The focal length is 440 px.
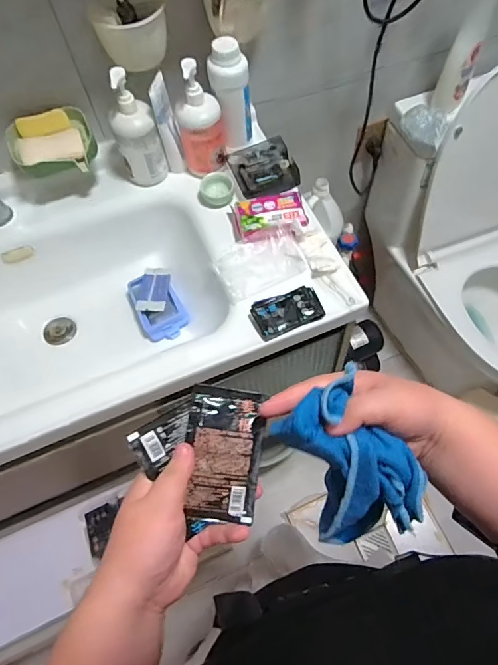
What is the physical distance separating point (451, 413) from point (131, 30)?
2.252ft

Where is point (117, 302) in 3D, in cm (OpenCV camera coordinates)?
(-26.2, -5.4, 94.1)

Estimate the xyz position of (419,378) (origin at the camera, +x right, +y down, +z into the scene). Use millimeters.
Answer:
(603, 167, 1493)

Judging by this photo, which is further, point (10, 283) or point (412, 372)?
point (412, 372)

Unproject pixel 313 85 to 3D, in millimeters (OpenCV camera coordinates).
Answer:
(138, -501, 944)

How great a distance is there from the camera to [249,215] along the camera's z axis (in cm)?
76.0

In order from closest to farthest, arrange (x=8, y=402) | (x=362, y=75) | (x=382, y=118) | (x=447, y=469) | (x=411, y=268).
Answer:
(x=447, y=469) < (x=8, y=402) < (x=362, y=75) < (x=382, y=118) < (x=411, y=268)

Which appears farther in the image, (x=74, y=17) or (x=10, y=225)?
(x=10, y=225)

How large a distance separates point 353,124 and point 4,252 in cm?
77.4

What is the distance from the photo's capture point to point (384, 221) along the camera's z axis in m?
1.232

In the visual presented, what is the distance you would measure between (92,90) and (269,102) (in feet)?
1.093

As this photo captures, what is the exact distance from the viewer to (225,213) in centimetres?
80.8

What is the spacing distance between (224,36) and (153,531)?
741 mm

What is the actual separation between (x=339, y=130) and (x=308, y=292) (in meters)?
0.526

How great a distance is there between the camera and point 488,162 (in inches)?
45.64

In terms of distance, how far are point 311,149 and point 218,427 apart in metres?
0.875

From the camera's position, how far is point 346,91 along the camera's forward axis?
974 millimetres

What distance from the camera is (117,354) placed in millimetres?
938

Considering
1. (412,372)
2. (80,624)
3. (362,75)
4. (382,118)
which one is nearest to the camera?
(80,624)

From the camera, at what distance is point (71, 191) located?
2.880 ft

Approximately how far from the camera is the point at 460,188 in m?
1.252

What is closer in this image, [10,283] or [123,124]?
[123,124]

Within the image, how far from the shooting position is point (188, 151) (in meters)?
0.827
